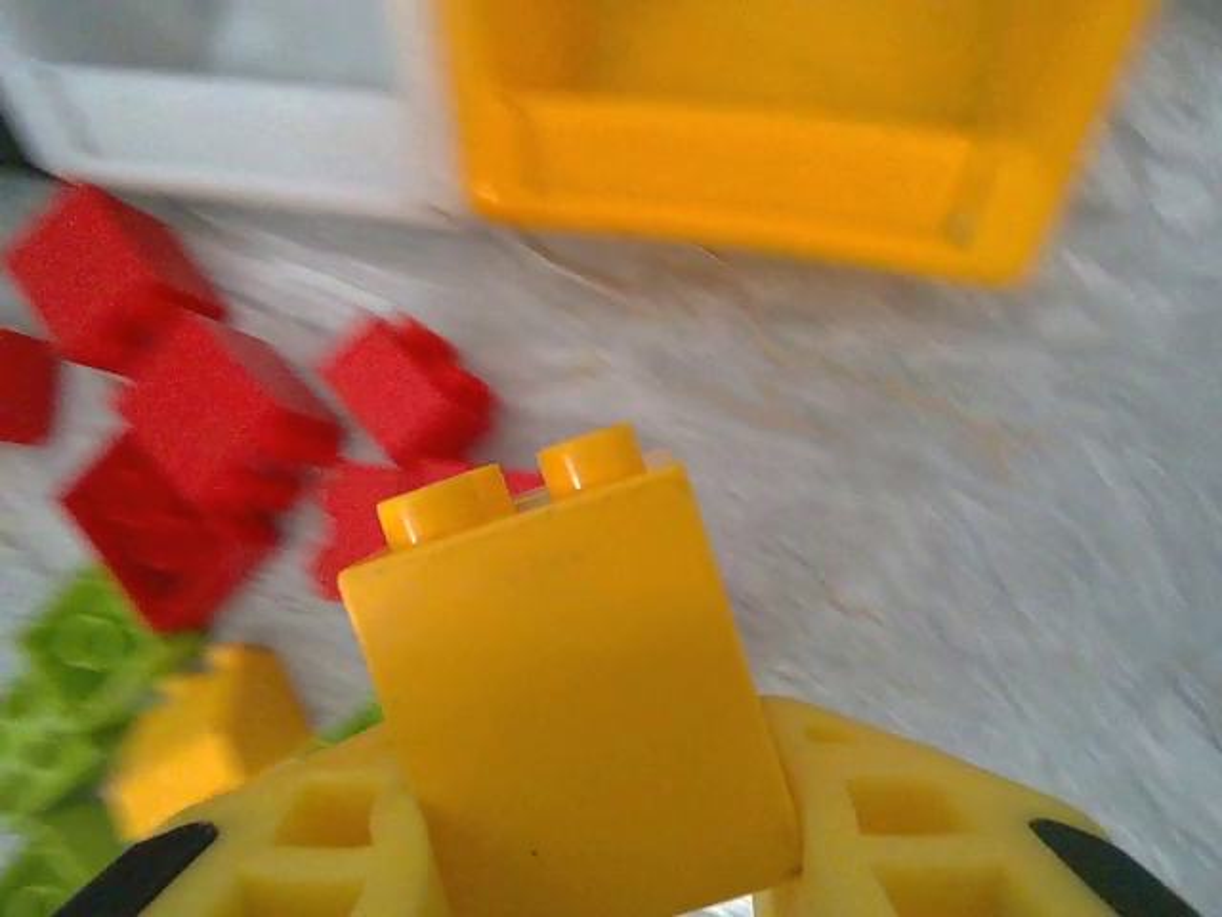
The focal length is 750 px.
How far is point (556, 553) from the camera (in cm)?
6.5
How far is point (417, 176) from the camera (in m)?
0.165
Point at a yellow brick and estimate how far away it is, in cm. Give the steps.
Position in the image: (575, 717)
Edges: (398, 751), (737, 640)
Size in the image = sqrt((737 - 398)**2 + (751 - 640)**2) = 357 px
True size ~ 3.1 cm
Distance = focal length * true size / size in the image = 750 * 3.1 / 357 = 6.5 cm
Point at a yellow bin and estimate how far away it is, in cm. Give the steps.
Position in the image: (902, 134)
Edges: (463, 140), (1081, 140)
Size in the image = 1081 - 463 = 618 px
True size ~ 11.5 cm
Distance = focal length * true size / size in the image = 750 * 11.5 / 618 = 14.0 cm
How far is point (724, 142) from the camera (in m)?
0.146
